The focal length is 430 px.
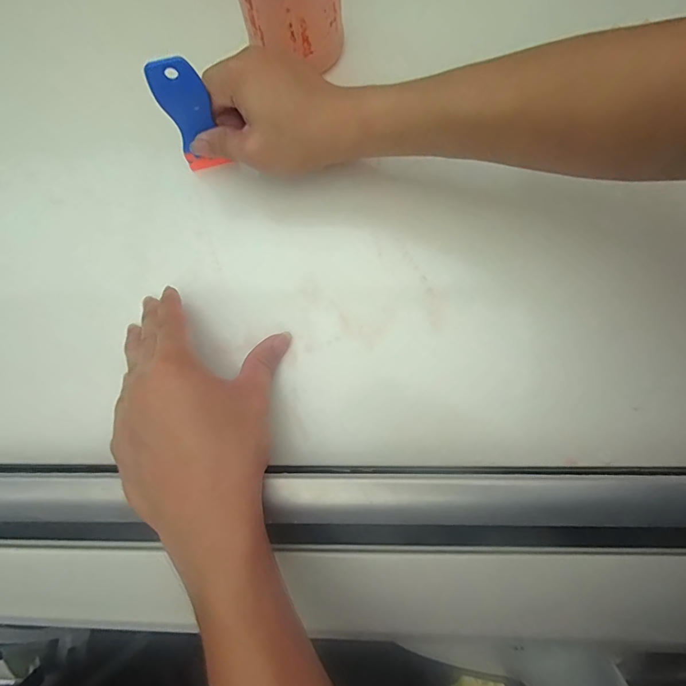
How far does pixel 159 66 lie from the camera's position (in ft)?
0.936

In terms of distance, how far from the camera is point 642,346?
14.02 inches

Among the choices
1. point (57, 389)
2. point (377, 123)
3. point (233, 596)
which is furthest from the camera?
point (57, 389)

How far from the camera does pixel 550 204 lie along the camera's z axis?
0.365 m

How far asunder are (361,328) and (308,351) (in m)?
0.044

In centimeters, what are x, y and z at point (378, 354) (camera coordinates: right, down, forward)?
(2.7, 0.8, 32.6)

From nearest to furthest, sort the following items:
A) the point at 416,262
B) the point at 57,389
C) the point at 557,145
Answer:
the point at 557,145 < the point at 416,262 < the point at 57,389

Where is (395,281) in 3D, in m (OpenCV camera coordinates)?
(0.041, -0.048, 0.334)

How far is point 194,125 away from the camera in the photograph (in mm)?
332

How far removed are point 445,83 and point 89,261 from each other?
103.4cm

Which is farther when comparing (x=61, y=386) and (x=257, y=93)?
(x=61, y=386)

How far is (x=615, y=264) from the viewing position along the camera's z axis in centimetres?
36.4

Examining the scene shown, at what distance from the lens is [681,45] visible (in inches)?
8.43

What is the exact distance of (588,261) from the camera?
364mm

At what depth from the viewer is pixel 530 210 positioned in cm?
37.1

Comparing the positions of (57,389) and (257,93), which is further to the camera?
(57,389)

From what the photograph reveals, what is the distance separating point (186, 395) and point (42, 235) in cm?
103.2

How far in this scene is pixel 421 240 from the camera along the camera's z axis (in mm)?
350

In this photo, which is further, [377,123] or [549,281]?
[549,281]

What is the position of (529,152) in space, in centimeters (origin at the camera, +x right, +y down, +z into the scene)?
(12.0, -12.2, 27.6)

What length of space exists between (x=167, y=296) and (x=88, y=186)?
1.027 meters

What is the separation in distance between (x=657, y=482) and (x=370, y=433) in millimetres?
181

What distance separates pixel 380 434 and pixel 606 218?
260mm
